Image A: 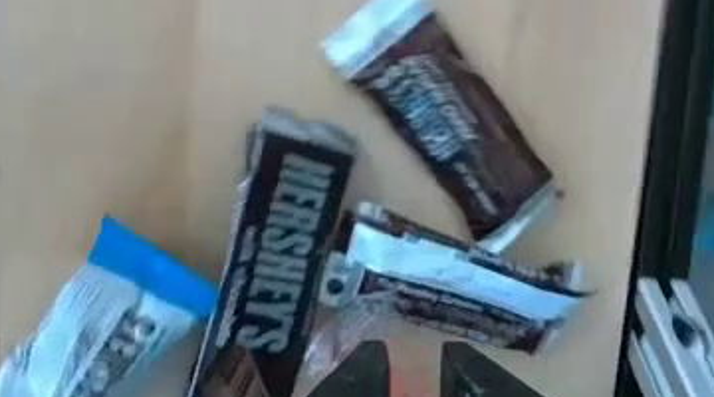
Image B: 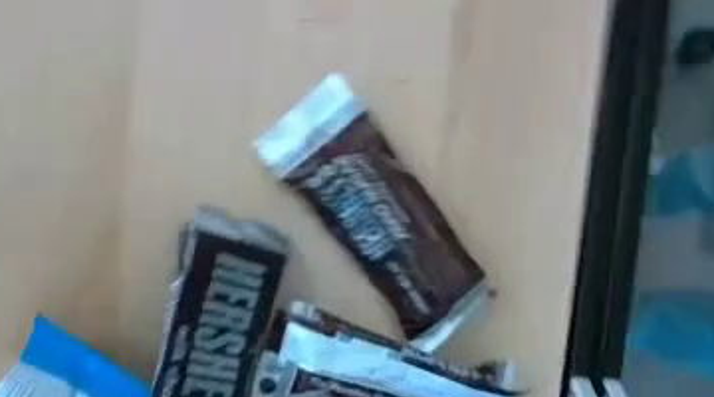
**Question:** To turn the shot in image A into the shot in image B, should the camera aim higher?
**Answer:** yes

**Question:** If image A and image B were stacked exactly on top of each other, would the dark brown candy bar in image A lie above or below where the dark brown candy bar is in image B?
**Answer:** above

